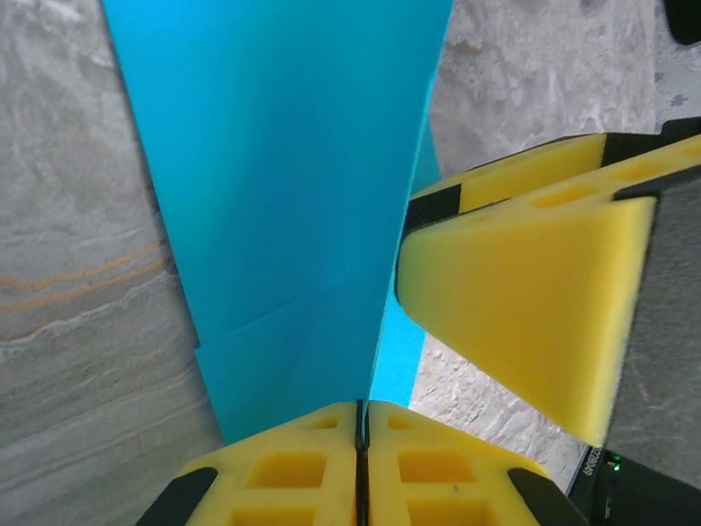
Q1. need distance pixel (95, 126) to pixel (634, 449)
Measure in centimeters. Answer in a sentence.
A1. Measured point to point, pixel (95, 126) and pixel (634, 449) are 10 cm apart.

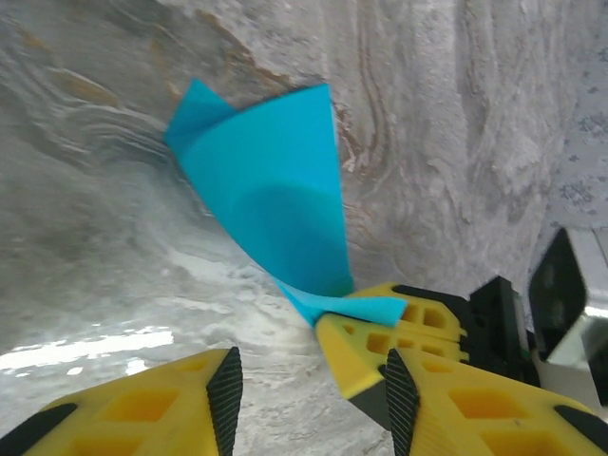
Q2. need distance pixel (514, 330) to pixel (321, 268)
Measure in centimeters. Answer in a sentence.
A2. Measured point to point, pixel (514, 330) and pixel (321, 268) are 10 cm apart.

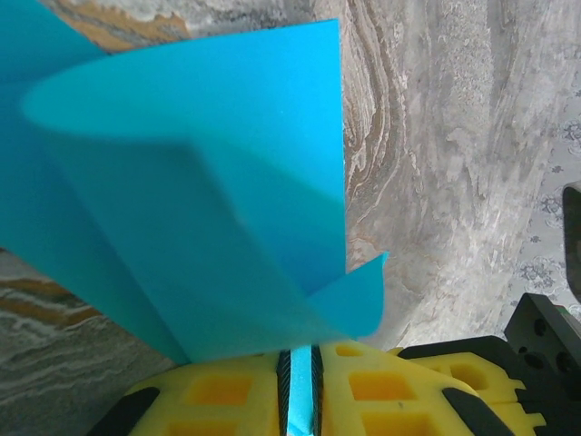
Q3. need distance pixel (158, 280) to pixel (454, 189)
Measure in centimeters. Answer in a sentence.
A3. Measured point to point, pixel (158, 280) and pixel (454, 189) are 17 cm apart.

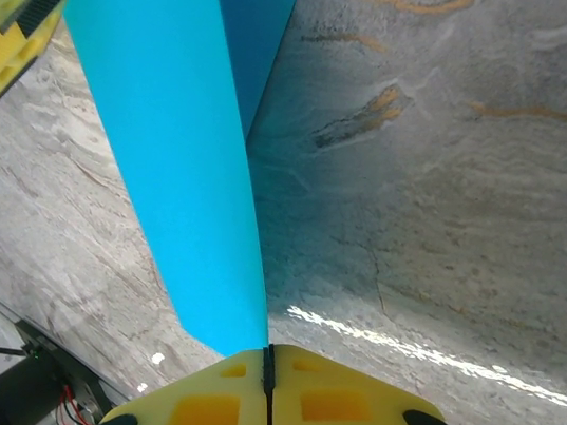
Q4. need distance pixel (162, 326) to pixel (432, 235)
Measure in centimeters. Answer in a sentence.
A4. Measured point to point, pixel (162, 326) and pixel (432, 235) are 16 cm apart.

